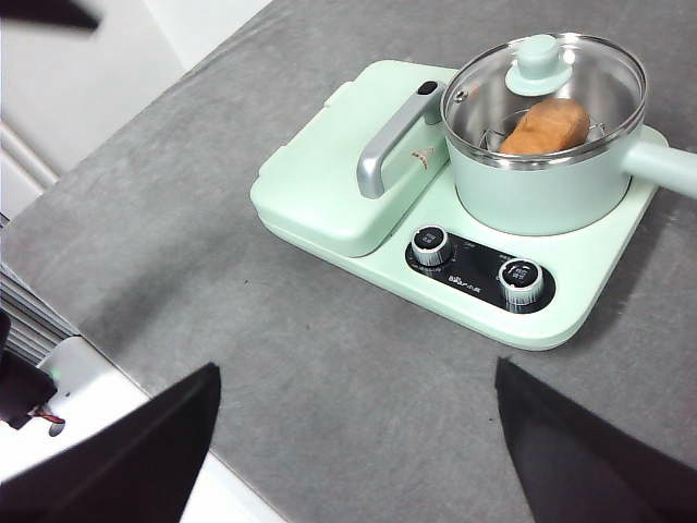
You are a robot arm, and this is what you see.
Along the approach axis only, how far from the fingertips to the steamer at <540, 163>, in centimetres? Use a full sentence.
The approach depth from the fingertips to the steamer at <540, 163> is about 25.9 cm.
The steamer at <540, 163> relative to the end effector axis, up/down, as seen from the wrist camera, in centimetres? Use a full sentence.
To line the gripper up with the steamer at <540, 163> in its own frame, it must move 0.7 cm up.
The gripper needs to line up with the steamer at <540, 163>; what side-to-side move does that take, in centimetres? Use a full sentence.
I need to move sideways to line up with the steamer at <540, 163>, and the move is 13.5 cm to the right.
